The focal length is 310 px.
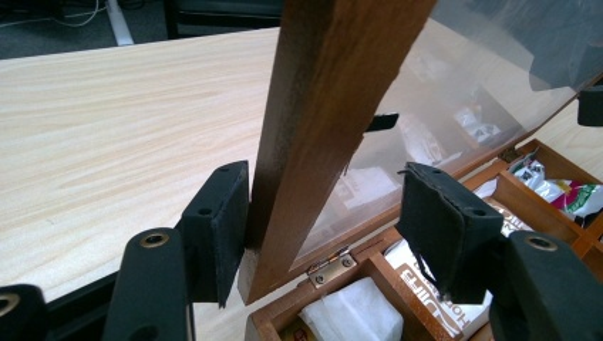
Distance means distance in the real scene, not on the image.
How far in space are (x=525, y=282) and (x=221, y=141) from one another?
0.234 meters

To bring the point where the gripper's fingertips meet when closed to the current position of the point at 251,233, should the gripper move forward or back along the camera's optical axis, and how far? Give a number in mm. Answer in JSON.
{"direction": "back", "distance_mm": 26}

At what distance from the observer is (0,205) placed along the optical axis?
7.43 inches

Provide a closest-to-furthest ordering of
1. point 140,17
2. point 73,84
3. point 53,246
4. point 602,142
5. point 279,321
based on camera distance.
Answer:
point 279,321, point 53,246, point 73,84, point 602,142, point 140,17

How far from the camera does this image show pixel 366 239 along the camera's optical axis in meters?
0.160

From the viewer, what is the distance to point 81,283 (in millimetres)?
167

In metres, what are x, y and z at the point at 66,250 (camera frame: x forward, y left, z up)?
(0.177, 0.136, -0.046)

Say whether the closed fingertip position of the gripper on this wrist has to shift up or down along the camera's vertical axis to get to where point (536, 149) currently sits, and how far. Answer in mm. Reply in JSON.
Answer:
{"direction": "up", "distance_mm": 24}

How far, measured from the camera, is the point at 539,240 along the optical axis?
0.216ft

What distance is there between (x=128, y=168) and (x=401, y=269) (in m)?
0.197

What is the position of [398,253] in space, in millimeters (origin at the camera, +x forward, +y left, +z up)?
(170, -54, -46)

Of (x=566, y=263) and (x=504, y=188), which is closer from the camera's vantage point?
(x=566, y=263)

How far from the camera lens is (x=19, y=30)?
136.4 cm

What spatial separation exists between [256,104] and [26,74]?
0.672ft

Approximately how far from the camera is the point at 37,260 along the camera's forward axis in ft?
0.562

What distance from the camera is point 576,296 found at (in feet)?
0.170

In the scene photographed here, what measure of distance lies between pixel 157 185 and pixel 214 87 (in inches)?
5.15

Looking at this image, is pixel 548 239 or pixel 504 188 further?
pixel 504 188

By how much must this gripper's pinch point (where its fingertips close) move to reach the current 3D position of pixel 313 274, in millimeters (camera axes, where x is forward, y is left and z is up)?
(27, 4, -40)

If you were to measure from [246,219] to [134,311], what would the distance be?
4.3 centimetres

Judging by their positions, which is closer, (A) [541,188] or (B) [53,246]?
(B) [53,246]

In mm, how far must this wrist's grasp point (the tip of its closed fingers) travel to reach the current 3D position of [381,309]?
67

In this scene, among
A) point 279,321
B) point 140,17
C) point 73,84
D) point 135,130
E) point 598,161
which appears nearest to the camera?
point 279,321

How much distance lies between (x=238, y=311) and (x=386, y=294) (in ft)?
0.268

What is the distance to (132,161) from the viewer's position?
229mm

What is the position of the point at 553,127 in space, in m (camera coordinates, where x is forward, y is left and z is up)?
(0.370, -0.305, 0.053)

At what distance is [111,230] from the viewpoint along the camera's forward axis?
19.0 centimetres
